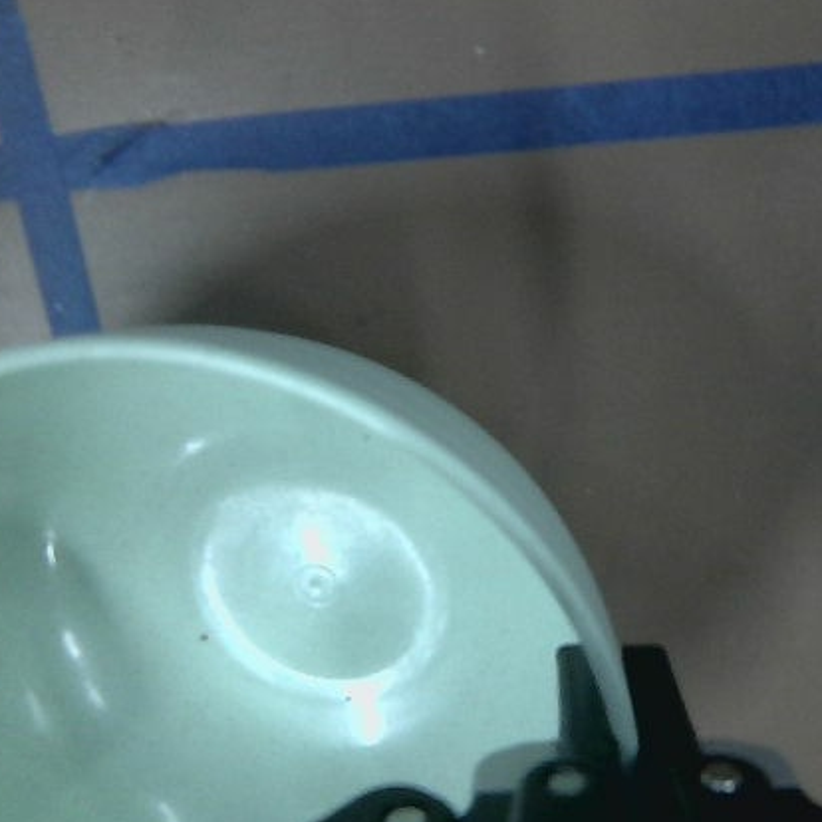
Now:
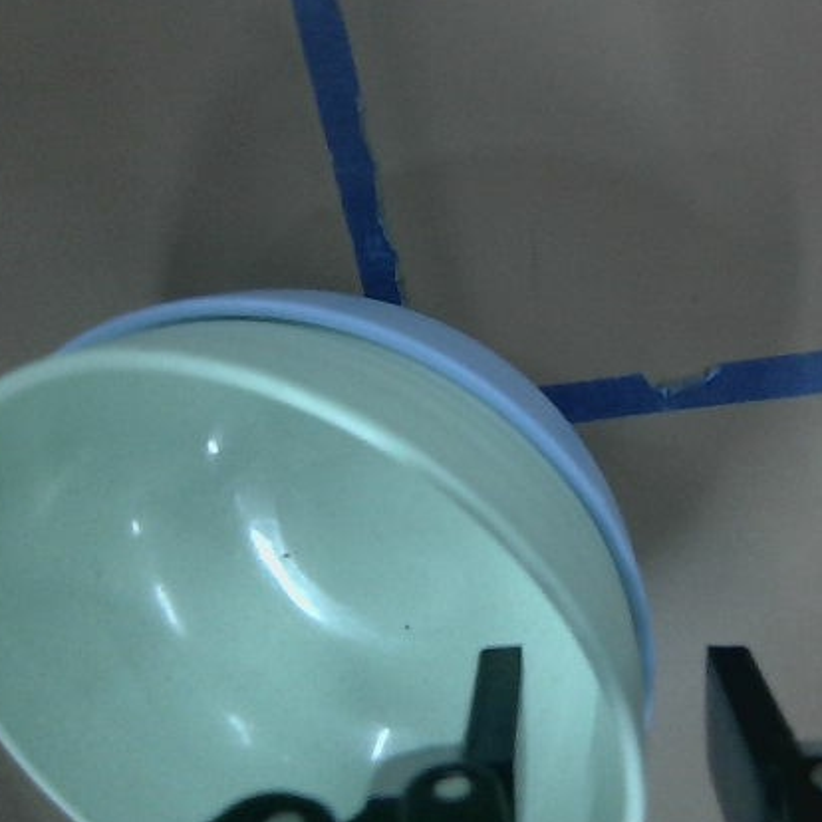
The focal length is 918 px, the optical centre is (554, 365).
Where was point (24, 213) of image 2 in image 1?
out of view
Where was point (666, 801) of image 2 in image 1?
out of view
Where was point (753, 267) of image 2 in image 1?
out of view
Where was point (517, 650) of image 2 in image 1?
moved
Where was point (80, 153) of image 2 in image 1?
out of view
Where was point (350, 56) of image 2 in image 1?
out of view
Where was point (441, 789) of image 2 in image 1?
on the gripper
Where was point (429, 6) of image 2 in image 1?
out of view
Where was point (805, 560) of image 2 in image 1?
out of view
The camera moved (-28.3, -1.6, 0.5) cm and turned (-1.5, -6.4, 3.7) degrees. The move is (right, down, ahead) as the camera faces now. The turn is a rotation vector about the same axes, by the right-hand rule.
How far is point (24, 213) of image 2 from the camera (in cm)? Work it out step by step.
Match in image 1: out of view, so can't triangulate
Estimated depth: about 20.9 cm
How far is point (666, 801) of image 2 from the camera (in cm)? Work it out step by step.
Match in image 1: out of view, so can't triangulate
Estimated depth: about 24.5 cm
